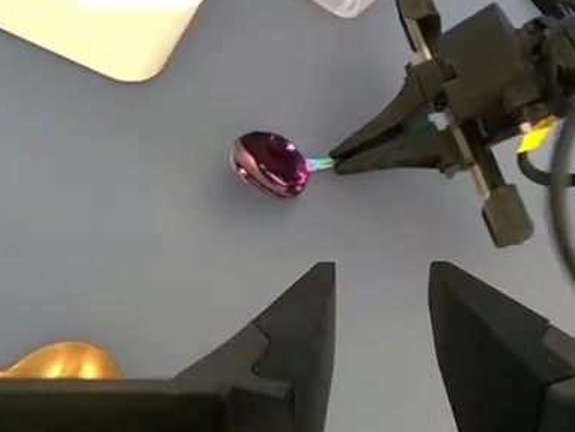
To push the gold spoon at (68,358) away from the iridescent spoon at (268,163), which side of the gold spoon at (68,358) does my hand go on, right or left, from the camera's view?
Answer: right
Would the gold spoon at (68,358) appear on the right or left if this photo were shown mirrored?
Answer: right
